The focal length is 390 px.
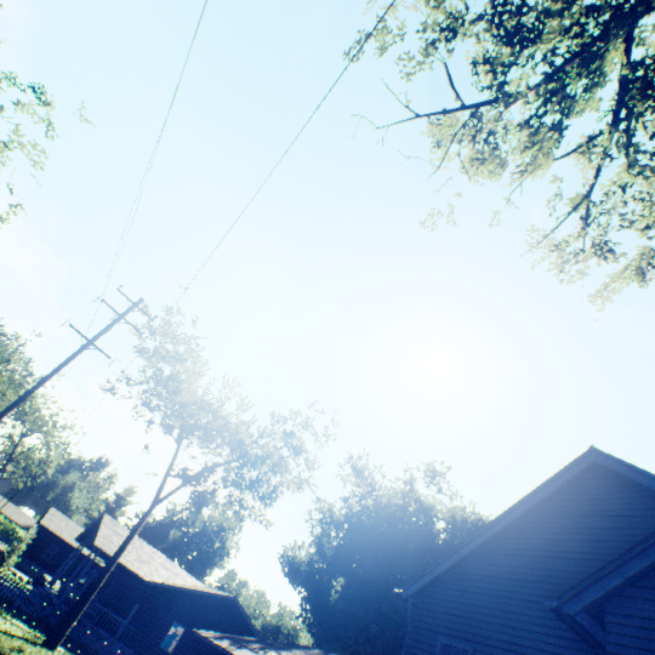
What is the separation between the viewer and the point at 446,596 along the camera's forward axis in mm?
11055

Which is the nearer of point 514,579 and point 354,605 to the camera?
point 514,579

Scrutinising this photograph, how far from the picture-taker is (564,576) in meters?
9.46

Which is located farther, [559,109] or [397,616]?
[397,616]

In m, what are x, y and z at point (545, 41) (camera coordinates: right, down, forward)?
(4.14, -5.47, 8.06)

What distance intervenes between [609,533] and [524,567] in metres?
2.20

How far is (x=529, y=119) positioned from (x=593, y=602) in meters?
10.5

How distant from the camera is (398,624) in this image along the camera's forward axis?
36498mm

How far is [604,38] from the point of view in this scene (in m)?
7.37

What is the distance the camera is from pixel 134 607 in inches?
1035

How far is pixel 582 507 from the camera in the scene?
10407mm

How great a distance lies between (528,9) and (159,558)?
36639 mm

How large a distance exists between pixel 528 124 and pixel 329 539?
4251 centimetres

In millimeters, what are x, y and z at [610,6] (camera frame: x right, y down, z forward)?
(4411, -5019, 6678)

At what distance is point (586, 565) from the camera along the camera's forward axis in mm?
9330

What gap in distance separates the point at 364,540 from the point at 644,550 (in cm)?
3869

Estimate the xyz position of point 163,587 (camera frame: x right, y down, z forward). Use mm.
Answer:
(-11467, 18070, 25310)

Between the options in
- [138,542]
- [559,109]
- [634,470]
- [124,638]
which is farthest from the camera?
[138,542]

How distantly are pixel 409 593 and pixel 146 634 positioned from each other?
22455mm

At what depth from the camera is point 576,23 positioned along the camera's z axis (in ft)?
23.9

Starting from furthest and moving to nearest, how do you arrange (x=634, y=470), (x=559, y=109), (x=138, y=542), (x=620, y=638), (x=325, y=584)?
(x=325, y=584)
(x=138, y=542)
(x=634, y=470)
(x=559, y=109)
(x=620, y=638)

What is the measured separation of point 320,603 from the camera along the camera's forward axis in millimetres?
36389

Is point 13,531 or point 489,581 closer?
point 489,581
